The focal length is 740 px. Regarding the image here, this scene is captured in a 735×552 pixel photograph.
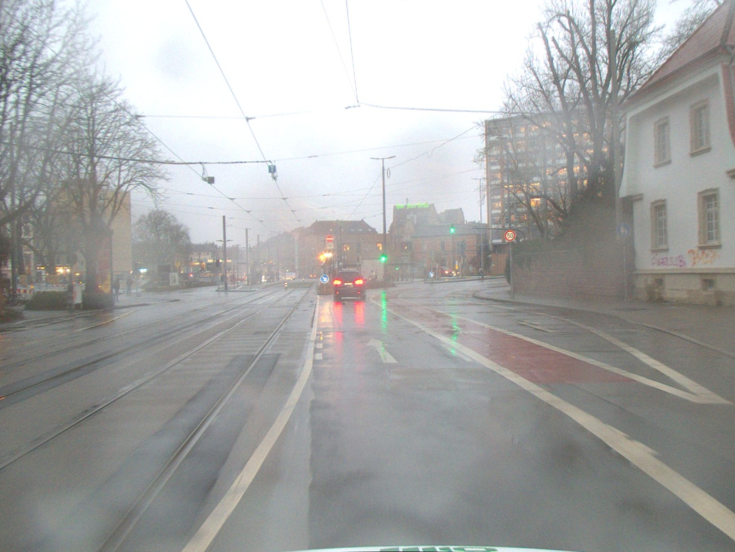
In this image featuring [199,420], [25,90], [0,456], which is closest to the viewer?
[0,456]

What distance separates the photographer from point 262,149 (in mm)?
31588

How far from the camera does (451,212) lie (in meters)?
41.1

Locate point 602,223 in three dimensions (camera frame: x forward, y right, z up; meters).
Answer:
(37.64, 12.07, 2.56)

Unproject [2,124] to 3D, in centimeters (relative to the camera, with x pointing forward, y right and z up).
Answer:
(2985, -1438, 568)

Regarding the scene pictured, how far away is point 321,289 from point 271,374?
43907mm

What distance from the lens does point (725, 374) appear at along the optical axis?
36.7ft

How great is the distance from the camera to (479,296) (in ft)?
135

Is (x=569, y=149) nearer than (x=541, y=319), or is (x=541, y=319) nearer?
(x=541, y=319)

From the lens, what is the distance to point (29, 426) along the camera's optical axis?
7938 millimetres

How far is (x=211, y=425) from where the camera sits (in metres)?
7.56

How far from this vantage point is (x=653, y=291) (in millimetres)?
29623

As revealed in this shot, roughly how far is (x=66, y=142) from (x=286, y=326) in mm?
26280

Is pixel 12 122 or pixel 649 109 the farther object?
pixel 649 109

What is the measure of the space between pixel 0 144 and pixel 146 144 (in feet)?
48.1

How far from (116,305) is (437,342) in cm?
3159

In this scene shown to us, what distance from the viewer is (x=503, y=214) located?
4080cm

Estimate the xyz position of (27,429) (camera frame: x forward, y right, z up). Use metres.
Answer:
(7.76, -3.47, -1.49)

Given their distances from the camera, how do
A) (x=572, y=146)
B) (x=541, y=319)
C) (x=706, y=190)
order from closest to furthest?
1. (x=706, y=190)
2. (x=541, y=319)
3. (x=572, y=146)

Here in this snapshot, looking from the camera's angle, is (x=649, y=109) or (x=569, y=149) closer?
(x=649, y=109)

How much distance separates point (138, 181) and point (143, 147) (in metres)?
3.48

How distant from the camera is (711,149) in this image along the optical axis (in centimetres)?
2537

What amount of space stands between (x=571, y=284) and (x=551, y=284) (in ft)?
4.84
